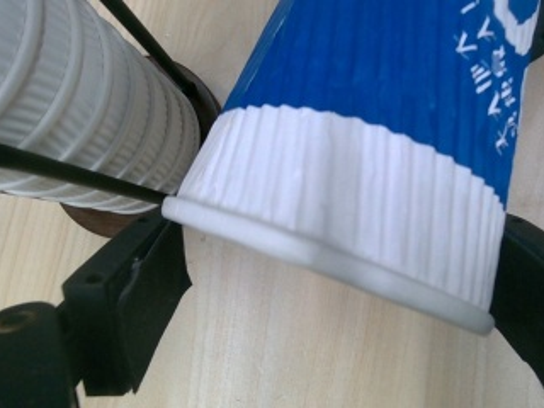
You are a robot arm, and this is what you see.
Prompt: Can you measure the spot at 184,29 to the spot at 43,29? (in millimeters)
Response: around 140mm

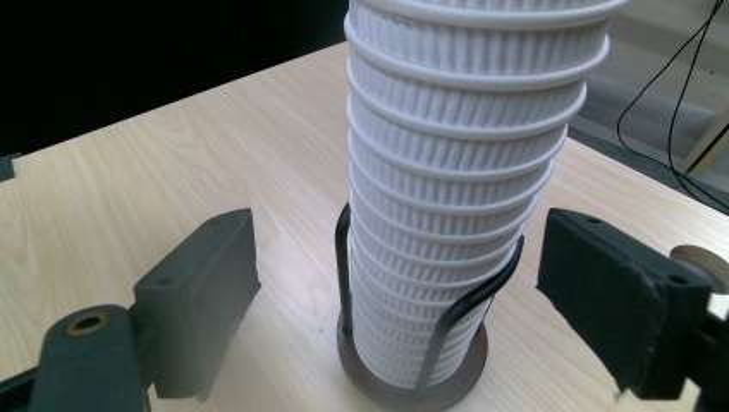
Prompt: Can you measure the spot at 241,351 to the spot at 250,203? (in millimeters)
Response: around 151mm

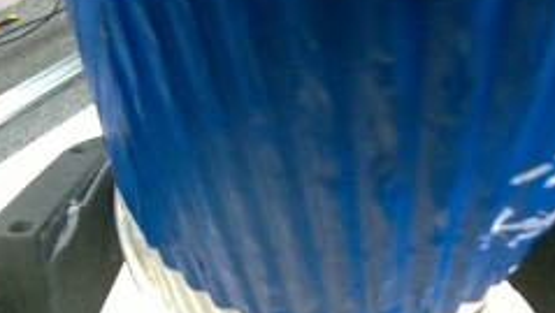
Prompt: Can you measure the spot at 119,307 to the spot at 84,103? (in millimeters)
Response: around 1130mm

